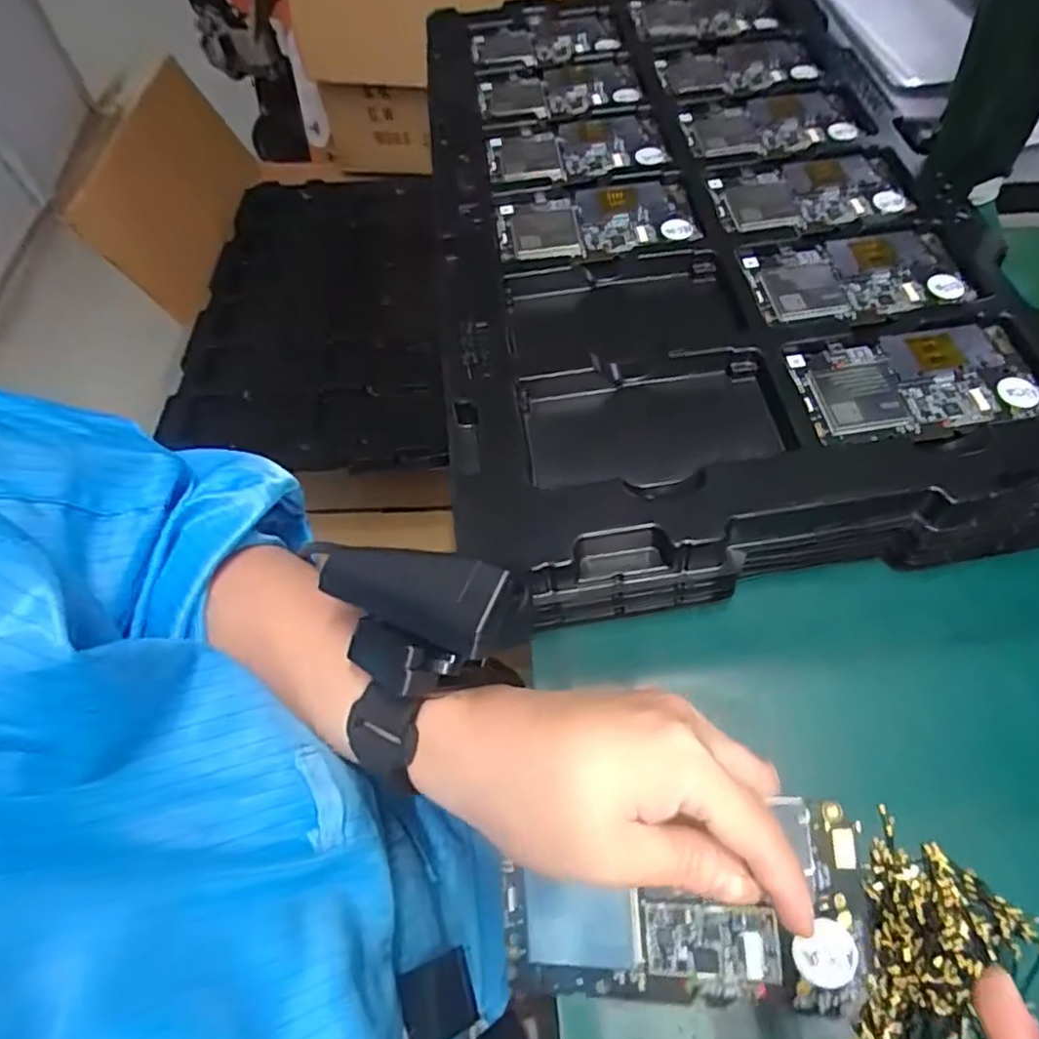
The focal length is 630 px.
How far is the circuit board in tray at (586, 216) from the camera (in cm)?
41.1
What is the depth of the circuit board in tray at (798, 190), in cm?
42.4
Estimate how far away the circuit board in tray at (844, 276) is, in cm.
37.7
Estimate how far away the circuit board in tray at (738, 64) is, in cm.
51.0
